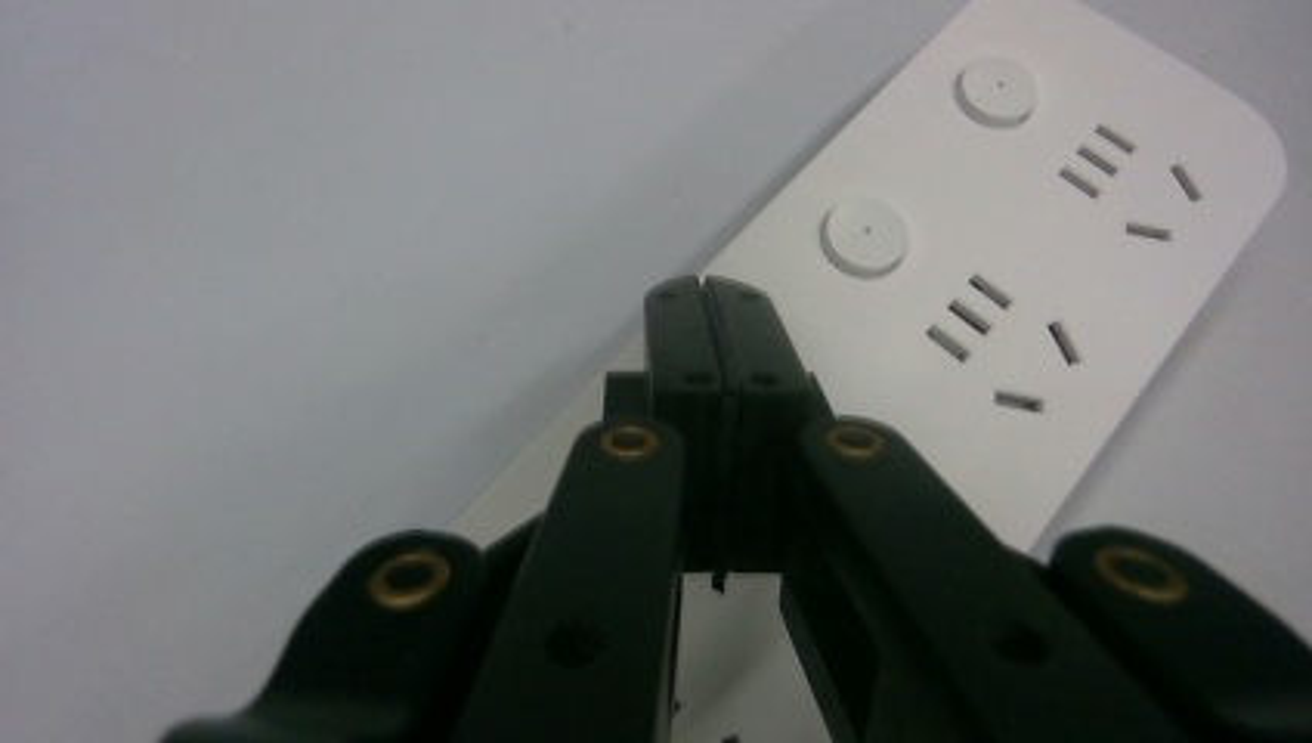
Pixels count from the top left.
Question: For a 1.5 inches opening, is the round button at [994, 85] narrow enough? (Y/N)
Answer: Y

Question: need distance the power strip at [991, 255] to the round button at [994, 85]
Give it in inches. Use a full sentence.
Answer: distance from the power strip at [991, 255] to the round button at [994, 85] is roughly 1.4 inches

